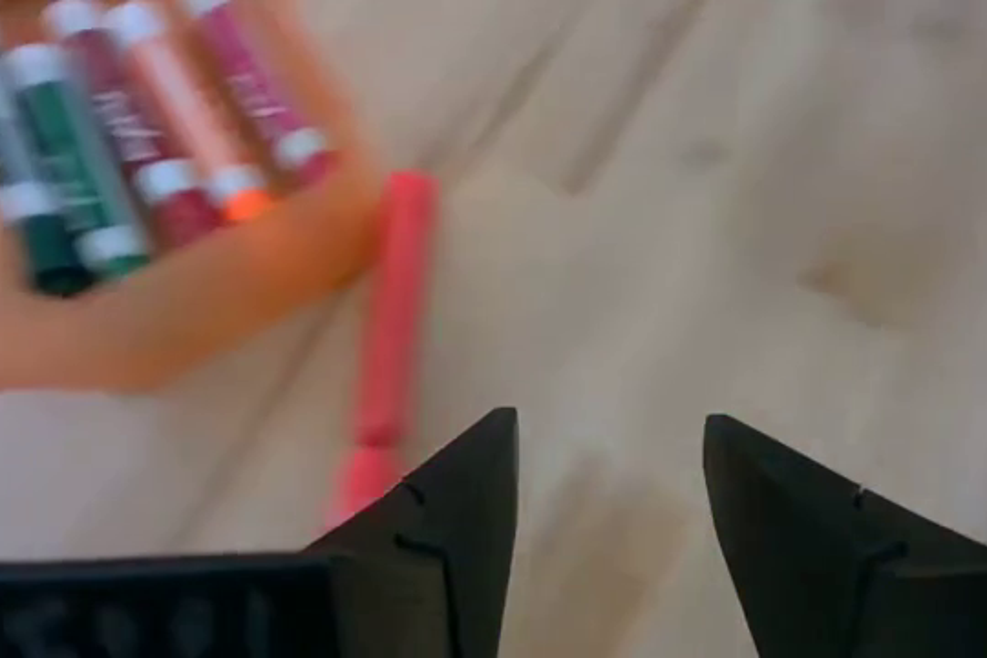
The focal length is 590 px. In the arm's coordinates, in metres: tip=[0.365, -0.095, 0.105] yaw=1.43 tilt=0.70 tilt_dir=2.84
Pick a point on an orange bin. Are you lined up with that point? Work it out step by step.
Orange bin: at (148, 320)
Going straight down, the gripper lands at: (557, 484)
Gap right in the picture ≈ -0.120 m
Gap up in the picture ≈ 0.040 m
Picture right, in the arm's axes = (cos(yaw), sin(yaw)) = (cos(1.43), sin(1.43)) = (0.140, 0.990)
Picture up, in the arm's axes = (-sin(yaw), cos(yaw)) = (-0.990, 0.140)
Move = gap right × picture right + gap up × picture up = -0.120 × (0.140, 0.990) + 0.040 × (-0.990, 0.140) = (-0.056, -0.113) m
Goal = tip + move = (0.365, -0.095) + (-0.056, -0.113) = (0.309, -0.208) m
Length of the move = √((-0.056)² + (-0.113)²) = 0.126 m
Lined up (within 0.02 m)? 0.126 ≥ 0.02, so no
